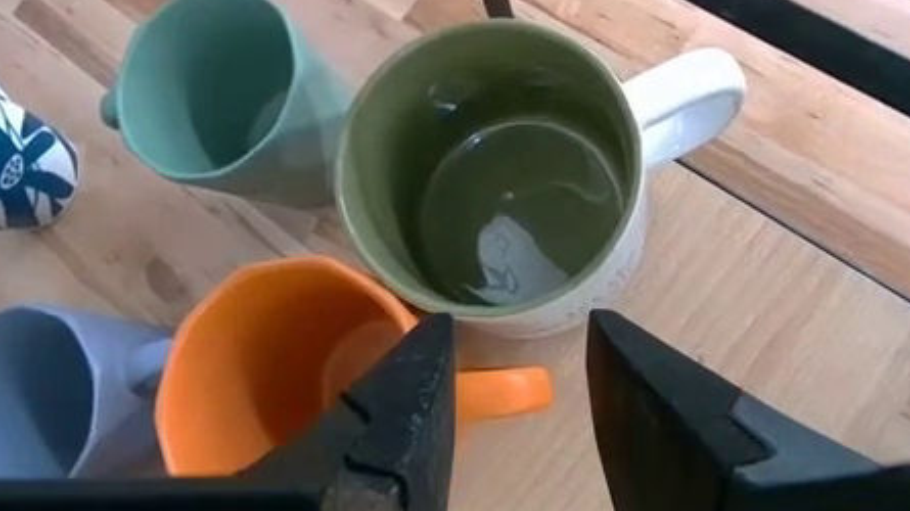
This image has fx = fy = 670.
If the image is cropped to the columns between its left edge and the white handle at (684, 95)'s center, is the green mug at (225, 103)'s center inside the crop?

yes

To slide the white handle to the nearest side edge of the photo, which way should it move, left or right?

right

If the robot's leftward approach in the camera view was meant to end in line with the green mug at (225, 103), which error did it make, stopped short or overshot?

stopped short

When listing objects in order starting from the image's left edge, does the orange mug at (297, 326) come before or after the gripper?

before

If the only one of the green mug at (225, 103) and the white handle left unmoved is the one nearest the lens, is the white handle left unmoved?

yes

